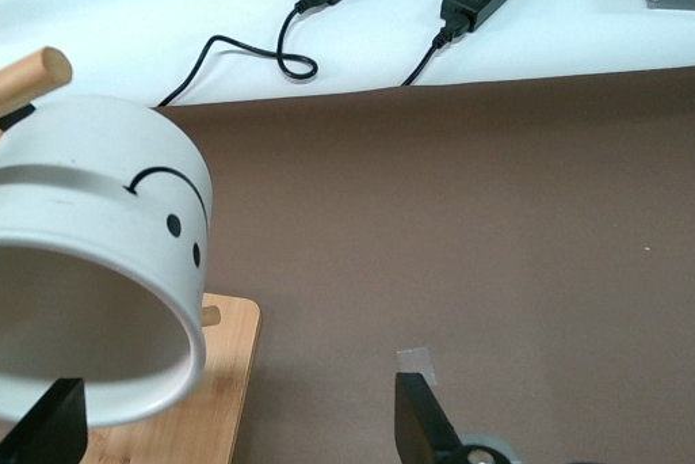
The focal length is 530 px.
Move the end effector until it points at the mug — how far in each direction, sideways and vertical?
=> 72 millimetres to the left / 27 millimetres up
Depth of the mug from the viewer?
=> 202 millimetres
